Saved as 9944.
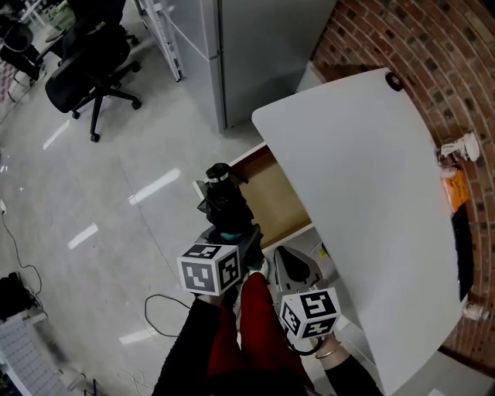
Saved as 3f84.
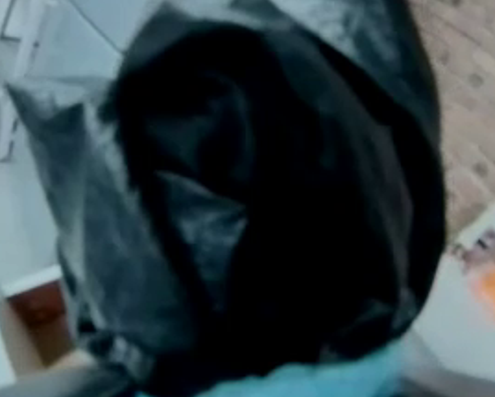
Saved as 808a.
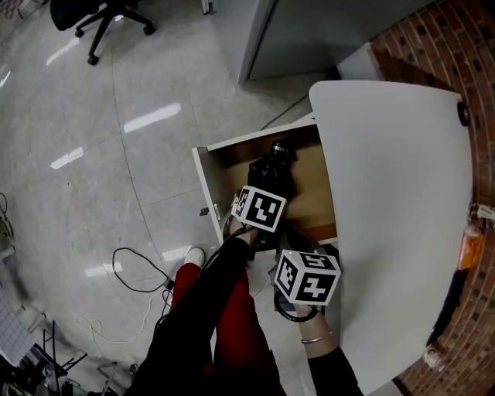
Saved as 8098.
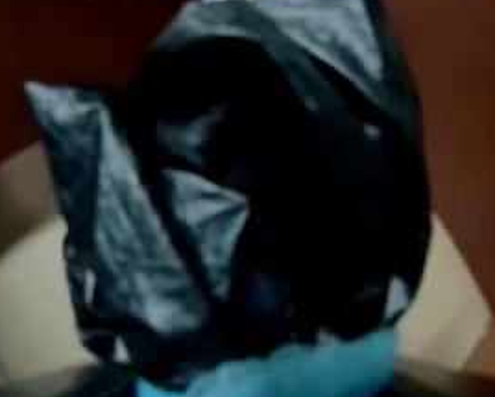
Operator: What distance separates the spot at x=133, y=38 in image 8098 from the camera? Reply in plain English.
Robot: Roughly 117 mm from the viewpoint.
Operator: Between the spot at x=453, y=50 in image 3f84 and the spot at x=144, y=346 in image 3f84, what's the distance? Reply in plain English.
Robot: Just about 912 mm.
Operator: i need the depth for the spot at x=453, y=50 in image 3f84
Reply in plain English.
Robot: Maybe 609 mm.
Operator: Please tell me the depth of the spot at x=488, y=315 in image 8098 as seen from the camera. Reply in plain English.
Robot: Maybe 164 mm.
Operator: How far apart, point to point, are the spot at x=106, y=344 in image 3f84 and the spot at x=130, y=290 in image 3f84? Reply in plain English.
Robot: Just about 24 mm.
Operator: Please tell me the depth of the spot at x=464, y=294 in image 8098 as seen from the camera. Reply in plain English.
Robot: Approximately 164 mm.
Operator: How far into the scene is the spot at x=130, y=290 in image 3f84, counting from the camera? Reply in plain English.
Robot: 66 mm or so.
